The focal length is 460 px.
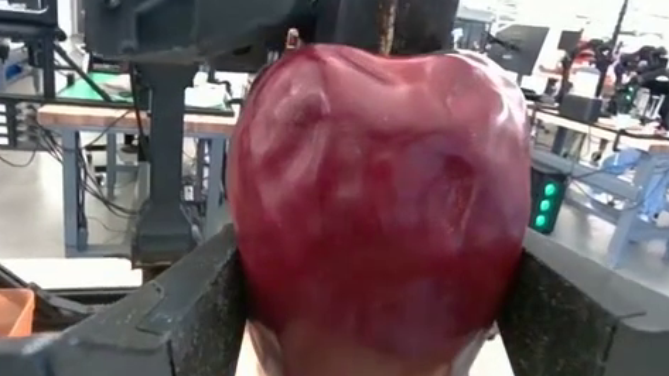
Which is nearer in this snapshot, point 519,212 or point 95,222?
point 519,212

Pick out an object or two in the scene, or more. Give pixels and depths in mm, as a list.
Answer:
- apple [378, 214]: 75 mm

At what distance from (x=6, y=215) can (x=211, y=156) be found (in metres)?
1.549

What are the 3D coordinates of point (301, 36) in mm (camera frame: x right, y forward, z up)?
(-8, 111, 37)

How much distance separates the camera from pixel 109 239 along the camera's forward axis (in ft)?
7.361

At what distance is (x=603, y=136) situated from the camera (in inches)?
123.77

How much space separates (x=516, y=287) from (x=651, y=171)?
3.588 meters

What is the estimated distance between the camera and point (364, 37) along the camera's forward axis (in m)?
0.101

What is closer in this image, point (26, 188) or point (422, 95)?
point (422, 95)

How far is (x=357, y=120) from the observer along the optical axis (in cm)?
7.3

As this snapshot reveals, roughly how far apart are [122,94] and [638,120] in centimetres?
329.4

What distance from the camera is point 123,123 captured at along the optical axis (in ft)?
5.987

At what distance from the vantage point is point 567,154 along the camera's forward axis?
357.8 cm

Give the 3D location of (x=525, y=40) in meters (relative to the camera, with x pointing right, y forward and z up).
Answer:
(1.660, 4.061, 1.292)

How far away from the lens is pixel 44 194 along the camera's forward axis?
2.937 m

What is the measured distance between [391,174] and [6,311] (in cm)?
64.2

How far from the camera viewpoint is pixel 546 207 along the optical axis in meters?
3.483

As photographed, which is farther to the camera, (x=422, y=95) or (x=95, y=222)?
(x=95, y=222)
